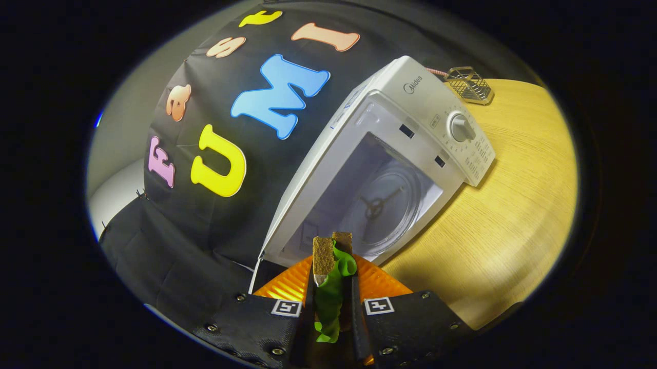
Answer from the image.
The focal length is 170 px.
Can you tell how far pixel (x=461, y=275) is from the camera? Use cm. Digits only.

15.6

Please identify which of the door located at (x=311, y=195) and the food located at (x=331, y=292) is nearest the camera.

food

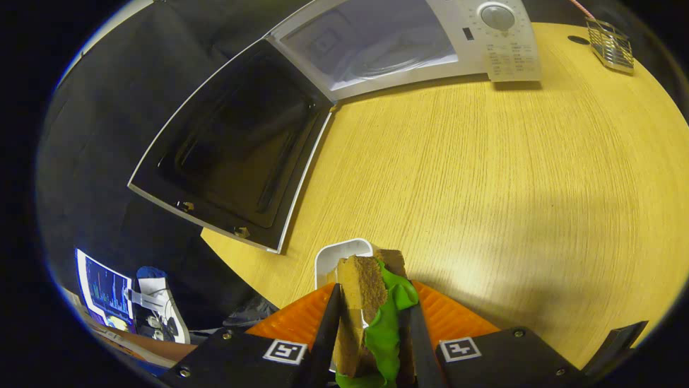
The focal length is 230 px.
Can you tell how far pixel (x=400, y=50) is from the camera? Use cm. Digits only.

34.8

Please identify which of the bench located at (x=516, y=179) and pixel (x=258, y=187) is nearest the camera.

bench located at (x=516, y=179)

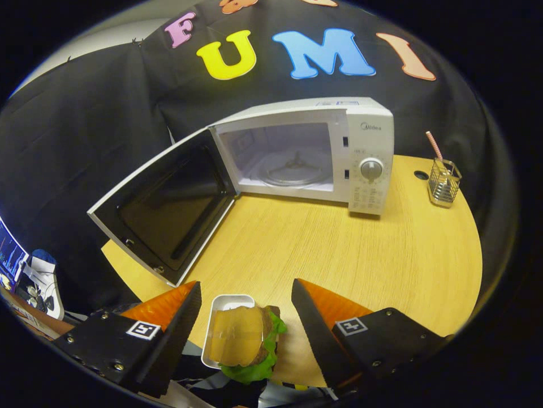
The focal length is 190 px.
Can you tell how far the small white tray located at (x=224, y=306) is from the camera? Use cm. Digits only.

25.7

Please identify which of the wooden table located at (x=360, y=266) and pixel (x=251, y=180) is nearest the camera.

wooden table located at (x=360, y=266)

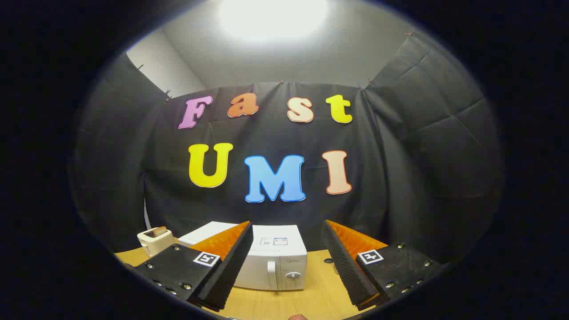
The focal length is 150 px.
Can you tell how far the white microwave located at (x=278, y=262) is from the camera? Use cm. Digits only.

29.7

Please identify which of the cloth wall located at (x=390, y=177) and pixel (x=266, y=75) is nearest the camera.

cloth wall located at (x=390, y=177)

